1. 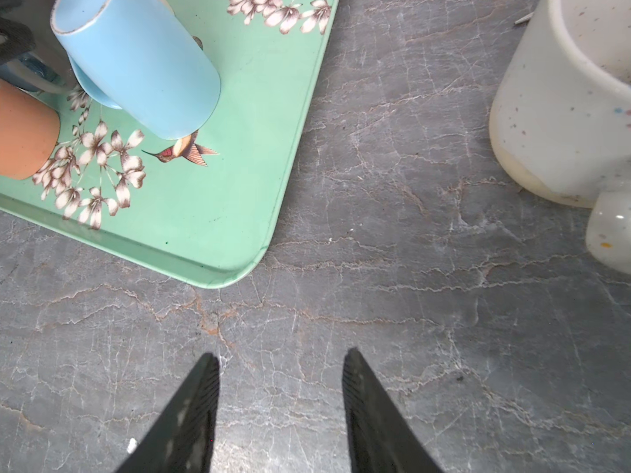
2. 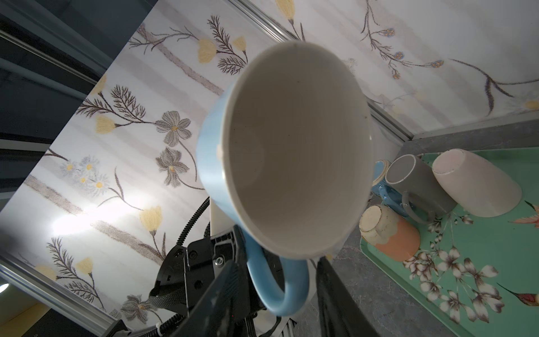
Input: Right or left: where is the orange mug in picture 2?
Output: right
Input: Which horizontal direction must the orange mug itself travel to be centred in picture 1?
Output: right
